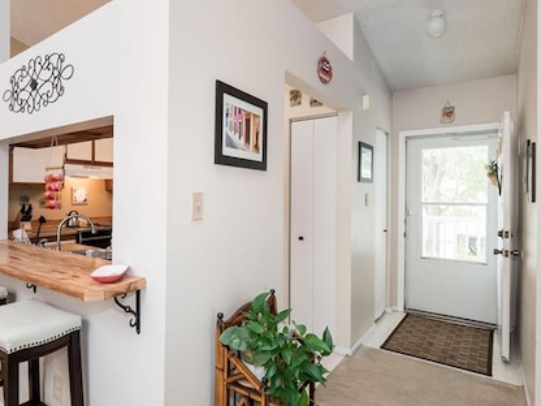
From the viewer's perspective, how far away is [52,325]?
1422 mm

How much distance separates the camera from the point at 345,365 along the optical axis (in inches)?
118

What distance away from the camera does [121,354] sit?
1.44 m

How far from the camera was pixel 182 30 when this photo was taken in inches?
54.7

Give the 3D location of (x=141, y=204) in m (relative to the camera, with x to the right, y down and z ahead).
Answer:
(-0.51, 0.01, 1.40)

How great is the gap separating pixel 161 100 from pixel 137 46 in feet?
0.95

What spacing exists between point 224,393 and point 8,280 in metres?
1.50

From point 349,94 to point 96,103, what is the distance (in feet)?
6.86

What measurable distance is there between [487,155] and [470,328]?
1.83 meters

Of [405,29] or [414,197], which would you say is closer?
[405,29]

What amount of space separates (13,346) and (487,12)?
12.4 feet

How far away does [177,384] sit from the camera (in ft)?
4.47

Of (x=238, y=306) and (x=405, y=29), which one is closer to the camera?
(x=238, y=306)

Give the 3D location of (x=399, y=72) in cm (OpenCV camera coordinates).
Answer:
(132, -136, 408)

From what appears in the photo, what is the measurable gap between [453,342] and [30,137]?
3.88 metres

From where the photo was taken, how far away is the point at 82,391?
1.50 metres

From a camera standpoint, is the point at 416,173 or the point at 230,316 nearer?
the point at 230,316

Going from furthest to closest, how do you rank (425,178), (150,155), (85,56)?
1. (425,178)
2. (85,56)
3. (150,155)

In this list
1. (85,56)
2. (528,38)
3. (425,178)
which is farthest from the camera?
(425,178)

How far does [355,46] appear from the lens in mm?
3255

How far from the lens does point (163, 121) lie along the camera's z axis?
1344 millimetres

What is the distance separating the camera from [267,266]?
1.96 meters

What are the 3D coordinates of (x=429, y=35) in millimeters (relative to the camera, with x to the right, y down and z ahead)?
(1259, -1347, 3195)
